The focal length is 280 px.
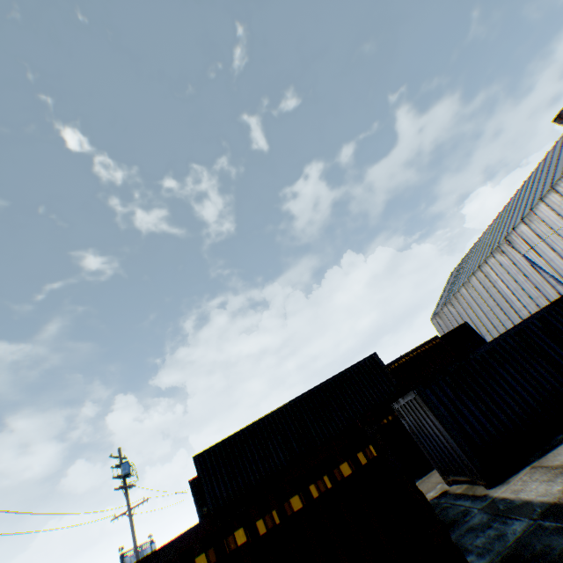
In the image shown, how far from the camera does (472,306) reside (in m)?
41.0

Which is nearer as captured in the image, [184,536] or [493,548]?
[184,536]

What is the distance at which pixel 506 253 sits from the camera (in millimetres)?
34031

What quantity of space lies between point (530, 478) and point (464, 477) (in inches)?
82.4

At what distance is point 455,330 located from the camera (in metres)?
29.9

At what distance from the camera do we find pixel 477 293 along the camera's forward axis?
39.6 m

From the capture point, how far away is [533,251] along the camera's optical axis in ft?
101

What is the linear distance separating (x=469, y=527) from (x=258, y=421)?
36.6 ft

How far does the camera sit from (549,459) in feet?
24.2

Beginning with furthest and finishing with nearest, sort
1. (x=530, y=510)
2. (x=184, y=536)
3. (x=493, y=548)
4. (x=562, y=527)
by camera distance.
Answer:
1. (x=530, y=510)
2. (x=493, y=548)
3. (x=562, y=527)
4. (x=184, y=536)

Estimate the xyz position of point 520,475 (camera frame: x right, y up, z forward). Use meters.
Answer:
(6.38, -5.18, 7.52)

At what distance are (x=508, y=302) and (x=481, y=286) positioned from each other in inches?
158

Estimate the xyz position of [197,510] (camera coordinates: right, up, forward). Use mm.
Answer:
(-5768, -15734, 19328)

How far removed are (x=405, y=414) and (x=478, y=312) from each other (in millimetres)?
37825

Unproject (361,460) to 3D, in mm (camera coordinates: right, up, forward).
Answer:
(1265, -2844, 4473)

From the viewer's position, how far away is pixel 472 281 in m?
40.0

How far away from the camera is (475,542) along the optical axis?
599cm

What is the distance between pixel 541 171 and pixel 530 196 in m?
4.02

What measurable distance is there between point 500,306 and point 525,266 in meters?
6.66

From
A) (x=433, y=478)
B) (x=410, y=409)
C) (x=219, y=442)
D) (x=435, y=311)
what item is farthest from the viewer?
(x=435, y=311)

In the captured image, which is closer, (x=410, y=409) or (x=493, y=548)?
(x=493, y=548)

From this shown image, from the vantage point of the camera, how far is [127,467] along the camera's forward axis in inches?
739
